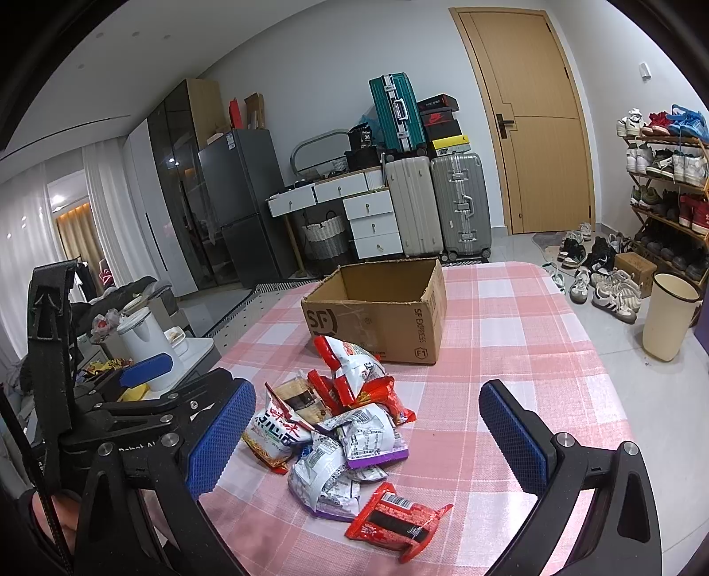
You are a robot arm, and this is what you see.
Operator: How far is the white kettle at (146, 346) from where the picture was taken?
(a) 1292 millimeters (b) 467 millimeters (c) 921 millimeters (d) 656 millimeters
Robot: (d)
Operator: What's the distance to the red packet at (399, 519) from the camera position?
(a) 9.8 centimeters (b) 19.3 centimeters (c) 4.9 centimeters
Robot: (b)
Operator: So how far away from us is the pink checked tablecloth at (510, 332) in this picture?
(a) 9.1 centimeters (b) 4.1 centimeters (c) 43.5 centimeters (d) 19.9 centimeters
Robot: (c)
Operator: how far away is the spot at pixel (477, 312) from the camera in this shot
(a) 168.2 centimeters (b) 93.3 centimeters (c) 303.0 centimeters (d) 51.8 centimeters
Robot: (d)
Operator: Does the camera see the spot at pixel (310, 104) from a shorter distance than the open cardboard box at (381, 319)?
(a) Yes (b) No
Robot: (b)
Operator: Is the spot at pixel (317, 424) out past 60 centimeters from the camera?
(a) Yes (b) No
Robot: (b)
